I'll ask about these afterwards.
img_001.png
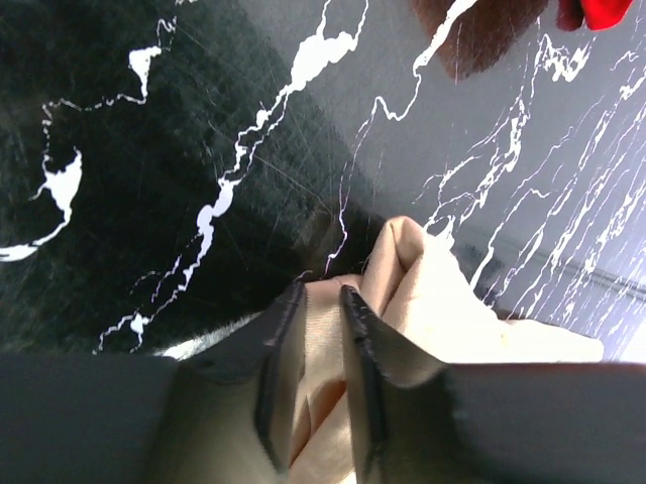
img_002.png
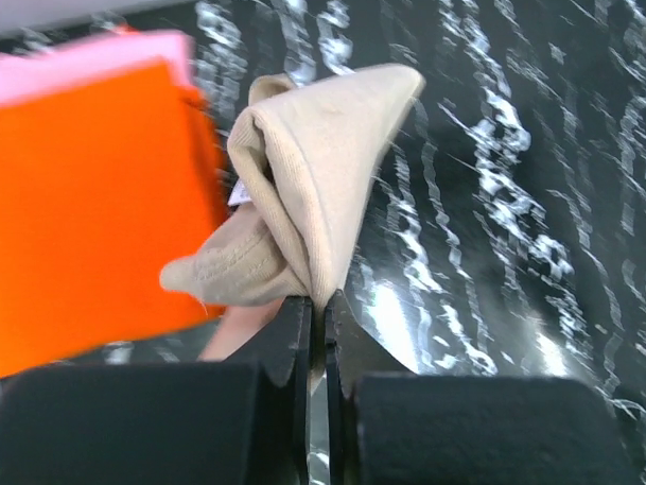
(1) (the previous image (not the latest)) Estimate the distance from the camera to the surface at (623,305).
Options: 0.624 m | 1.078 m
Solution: 0.624 m
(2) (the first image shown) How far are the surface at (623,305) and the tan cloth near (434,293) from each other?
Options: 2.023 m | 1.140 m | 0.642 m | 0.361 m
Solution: 0.642 m
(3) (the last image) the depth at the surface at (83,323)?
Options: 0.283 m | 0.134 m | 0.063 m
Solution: 0.283 m
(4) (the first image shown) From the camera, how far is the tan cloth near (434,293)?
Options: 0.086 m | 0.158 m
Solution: 0.158 m
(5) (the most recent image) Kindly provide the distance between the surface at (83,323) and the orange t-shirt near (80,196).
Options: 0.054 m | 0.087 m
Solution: 0.087 m
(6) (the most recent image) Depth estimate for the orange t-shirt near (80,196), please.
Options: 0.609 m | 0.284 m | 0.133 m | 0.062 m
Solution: 0.284 m
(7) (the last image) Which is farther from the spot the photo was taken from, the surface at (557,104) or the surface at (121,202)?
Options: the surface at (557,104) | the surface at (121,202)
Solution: the surface at (557,104)
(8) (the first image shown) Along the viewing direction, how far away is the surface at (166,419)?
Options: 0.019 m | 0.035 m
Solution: 0.035 m
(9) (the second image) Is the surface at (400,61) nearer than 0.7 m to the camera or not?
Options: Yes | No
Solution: Yes
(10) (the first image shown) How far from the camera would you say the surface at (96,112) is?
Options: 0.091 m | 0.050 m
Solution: 0.091 m
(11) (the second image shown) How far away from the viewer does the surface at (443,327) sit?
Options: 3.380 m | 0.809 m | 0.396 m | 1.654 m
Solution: 0.396 m
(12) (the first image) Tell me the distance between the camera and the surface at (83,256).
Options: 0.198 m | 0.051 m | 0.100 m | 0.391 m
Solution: 0.100 m
